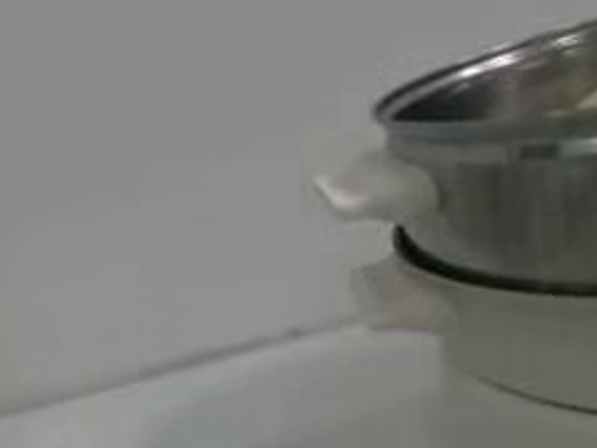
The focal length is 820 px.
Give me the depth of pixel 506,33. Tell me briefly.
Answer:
In camera coordinates, pixel 506,33 has a depth of 72.7 centimetres.
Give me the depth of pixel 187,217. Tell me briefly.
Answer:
In camera coordinates, pixel 187,217 has a depth of 71.7 centimetres.
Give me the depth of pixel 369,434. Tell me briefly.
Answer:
In camera coordinates, pixel 369,434 has a depth of 56.0 centimetres.
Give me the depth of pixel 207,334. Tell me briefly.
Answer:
In camera coordinates, pixel 207,334 has a depth of 74.3 centimetres.
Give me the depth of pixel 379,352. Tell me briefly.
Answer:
In camera coordinates, pixel 379,352 has a depth of 67.9 centimetres.
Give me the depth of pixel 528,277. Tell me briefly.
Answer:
In camera coordinates, pixel 528,277 has a depth of 36.0 centimetres.
